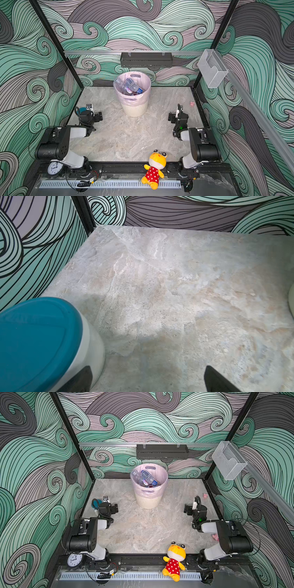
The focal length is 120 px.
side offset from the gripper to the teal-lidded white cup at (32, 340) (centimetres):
9.0 to the left
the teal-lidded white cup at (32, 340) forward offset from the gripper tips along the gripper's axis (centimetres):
0.9
